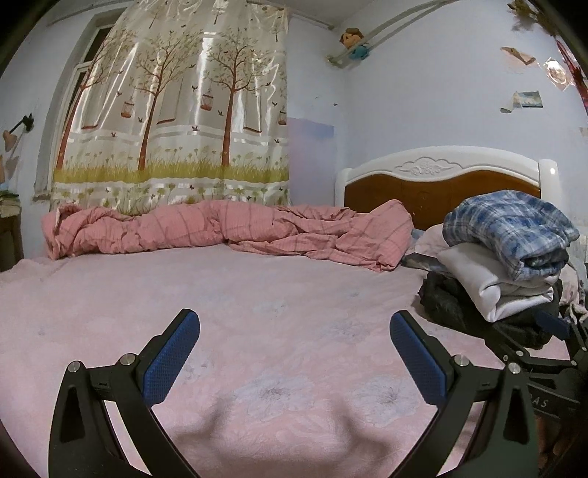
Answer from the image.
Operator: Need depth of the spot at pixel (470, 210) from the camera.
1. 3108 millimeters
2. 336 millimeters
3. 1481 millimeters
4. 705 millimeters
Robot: 2
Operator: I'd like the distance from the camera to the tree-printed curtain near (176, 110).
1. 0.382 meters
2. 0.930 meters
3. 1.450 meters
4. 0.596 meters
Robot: 2
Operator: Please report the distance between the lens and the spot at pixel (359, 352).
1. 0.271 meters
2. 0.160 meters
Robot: 1
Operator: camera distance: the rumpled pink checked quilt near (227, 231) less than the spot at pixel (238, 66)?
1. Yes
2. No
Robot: 1
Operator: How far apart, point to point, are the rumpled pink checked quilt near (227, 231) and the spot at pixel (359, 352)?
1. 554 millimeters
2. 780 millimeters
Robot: 2
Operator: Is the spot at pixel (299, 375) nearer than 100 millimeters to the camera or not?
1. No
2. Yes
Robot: 1
